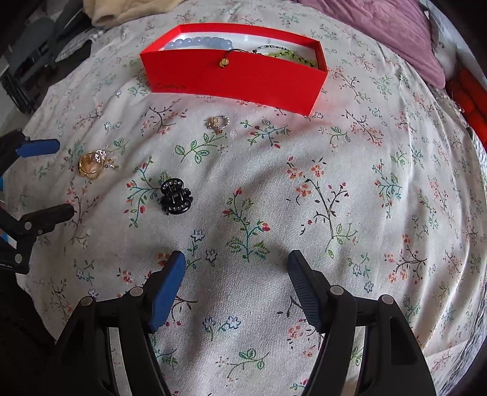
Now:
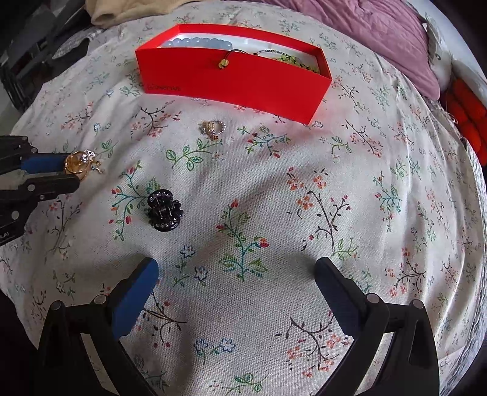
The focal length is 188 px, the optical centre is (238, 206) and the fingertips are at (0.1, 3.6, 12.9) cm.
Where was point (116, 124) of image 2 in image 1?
[127, 123]
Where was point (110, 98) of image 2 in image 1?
[119, 98]
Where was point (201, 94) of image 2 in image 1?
[205, 91]
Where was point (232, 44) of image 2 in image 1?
[232, 42]
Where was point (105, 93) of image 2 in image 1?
[114, 94]
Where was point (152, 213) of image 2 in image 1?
[165, 200]
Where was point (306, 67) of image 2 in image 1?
[304, 60]
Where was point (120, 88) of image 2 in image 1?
[128, 89]
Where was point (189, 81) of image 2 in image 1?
[193, 80]
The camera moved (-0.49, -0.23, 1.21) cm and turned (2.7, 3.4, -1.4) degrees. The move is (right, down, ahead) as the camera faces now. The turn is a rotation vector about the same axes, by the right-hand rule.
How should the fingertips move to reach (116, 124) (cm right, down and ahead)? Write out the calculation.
In image 1: (127, 123)
Lens distortion: too large to triangulate
Depth by eye ≈ 14.1 cm
Right of the camera ≈ -11.8 cm
Down from the camera ≈ -7.9 cm
From the fingertips = (right, down, depth) - fingertips = (-11.8, -7.9, 14.1) - (0.1, 3.6, 12.9) = (-11.9, -11.5, 1.2) cm
Between the fingers? no
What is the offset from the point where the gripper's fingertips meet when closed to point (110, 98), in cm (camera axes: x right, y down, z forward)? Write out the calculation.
In image 1: (119, 98)
Lens distortion: too large to triangulate
Depth by eye ≈ 14.7 cm
Right of the camera ≈ -14.2 cm
Down from the camera ≈ -12.0 cm
From the fingertips = (right, down, depth) - fingertips = (-14.2, -12.0, 14.7) - (0.1, 3.6, 12.9) = (-14.3, -15.6, 1.8) cm
Between the fingers? no
